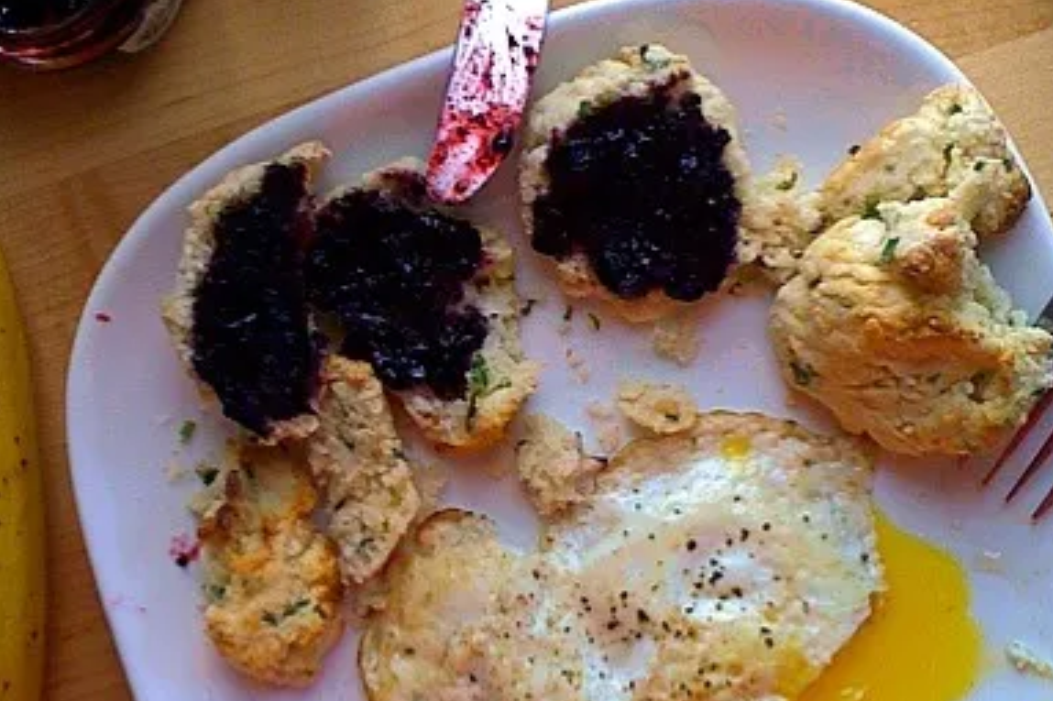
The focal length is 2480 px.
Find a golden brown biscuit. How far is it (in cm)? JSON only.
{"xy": [908, 334], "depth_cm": 44.8}
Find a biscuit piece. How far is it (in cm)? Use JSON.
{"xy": [251, 298], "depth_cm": 46.3}
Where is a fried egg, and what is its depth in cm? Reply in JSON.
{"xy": [636, 650], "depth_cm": 46.9}
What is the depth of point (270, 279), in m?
0.462
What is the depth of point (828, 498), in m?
0.467
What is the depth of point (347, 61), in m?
0.479
